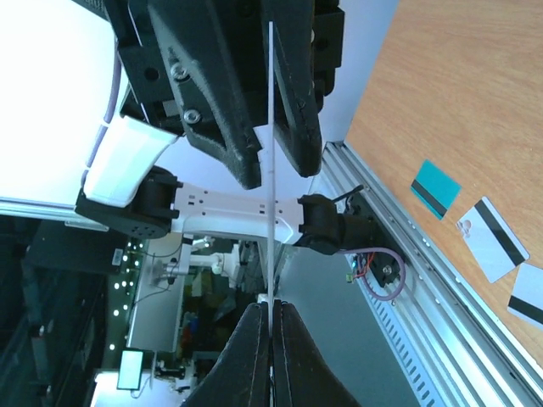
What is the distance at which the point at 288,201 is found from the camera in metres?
0.524

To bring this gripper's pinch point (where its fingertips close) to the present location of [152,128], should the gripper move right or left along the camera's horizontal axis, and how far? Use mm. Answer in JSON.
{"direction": "left", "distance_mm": 103}

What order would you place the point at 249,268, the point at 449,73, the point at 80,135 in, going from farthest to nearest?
the point at 249,268, the point at 80,135, the point at 449,73

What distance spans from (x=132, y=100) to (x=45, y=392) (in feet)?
16.010

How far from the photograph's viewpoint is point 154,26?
0.408ft

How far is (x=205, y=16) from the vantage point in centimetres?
11.3

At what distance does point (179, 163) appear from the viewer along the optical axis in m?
0.787

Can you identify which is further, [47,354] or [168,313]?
[47,354]

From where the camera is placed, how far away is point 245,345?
2.66 inches

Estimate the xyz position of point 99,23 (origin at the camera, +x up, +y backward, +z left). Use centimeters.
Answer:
(31.3, -58.0, 29.8)

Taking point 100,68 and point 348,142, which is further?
point 348,142

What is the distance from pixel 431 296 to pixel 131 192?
40.6 centimetres

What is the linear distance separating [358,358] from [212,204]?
0.369m

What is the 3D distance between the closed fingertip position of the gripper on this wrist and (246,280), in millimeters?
1411

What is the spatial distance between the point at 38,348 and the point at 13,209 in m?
3.858

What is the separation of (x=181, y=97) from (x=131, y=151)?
20.1 centimetres

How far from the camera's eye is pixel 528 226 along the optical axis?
0.332 meters

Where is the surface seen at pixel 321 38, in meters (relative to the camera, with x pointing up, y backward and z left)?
(0.082, -0.168, -0.027)

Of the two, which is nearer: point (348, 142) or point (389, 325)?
point (389, 325)

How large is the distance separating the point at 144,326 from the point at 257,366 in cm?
101.8

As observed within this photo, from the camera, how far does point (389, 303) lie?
0.509m

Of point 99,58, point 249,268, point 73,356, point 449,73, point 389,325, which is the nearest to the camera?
point 449,73

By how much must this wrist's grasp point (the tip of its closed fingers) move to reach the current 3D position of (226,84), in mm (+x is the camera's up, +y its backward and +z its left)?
(71, -10, 14)

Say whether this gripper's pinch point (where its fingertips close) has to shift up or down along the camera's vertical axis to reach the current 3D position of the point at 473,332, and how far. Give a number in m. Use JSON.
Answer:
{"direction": "down", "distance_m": 0.117}

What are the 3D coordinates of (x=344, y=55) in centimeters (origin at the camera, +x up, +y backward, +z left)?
(31.4, -71.6, -16.4)

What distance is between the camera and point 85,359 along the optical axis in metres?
4.290

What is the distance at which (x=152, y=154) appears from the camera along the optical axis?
12.91 inches
